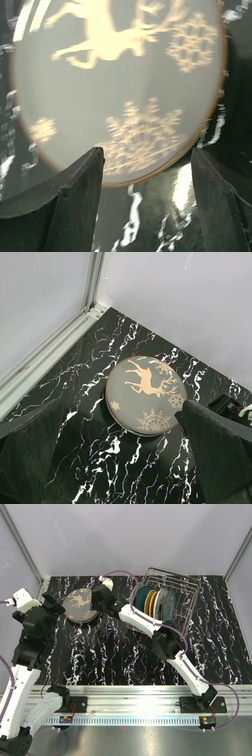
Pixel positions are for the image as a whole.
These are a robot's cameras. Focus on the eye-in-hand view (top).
Is the pointing axis of your fingers within 19mm of the gold deer at 103,37?
a. No
b. Yes
a.
Is the gold deer at 103,37 still farther away than 60mm along the line the tool tip is pointing?
a. Yes
b. No
a.
